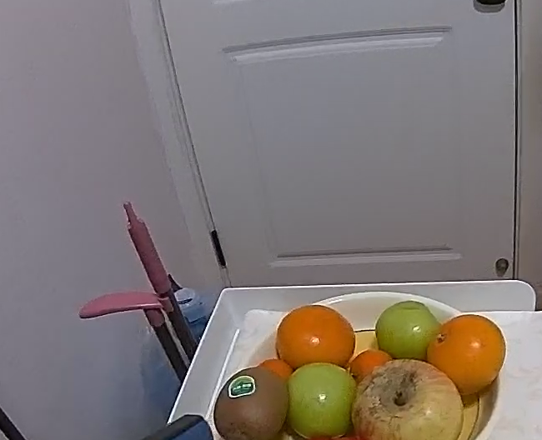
farther from camera (the kiwi @ x=249, y=404 vs pixel x=17, y=246): Pixel x=17, y=246.
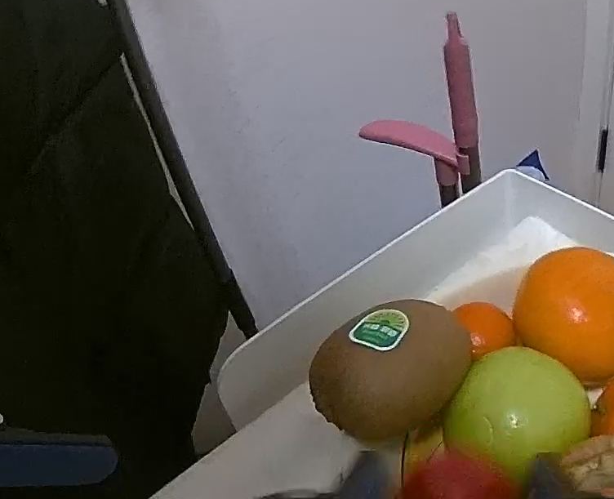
farther from camera (pixel x=416, y=205 vs pixel x=520, y=375): Pixel x=416, y=205.
